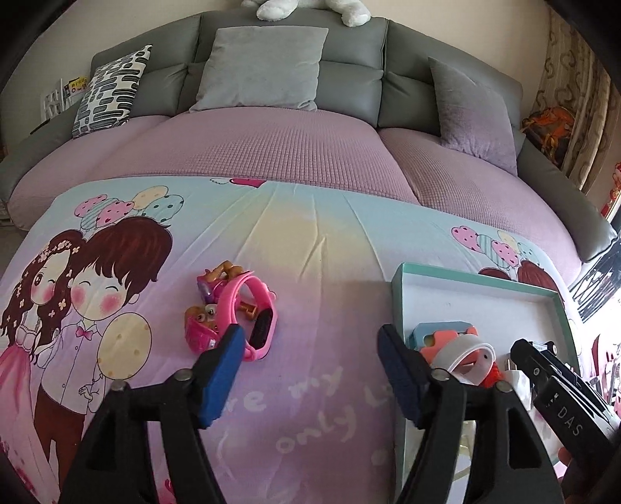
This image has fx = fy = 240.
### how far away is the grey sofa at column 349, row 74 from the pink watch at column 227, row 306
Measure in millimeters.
901 millimetres.

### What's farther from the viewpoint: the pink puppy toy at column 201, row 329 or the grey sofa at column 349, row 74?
The grey sofa.

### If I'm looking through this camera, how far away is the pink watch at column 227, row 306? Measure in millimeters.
150 millimetres.

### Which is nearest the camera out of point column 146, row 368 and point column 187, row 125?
Point column 146, row 368.

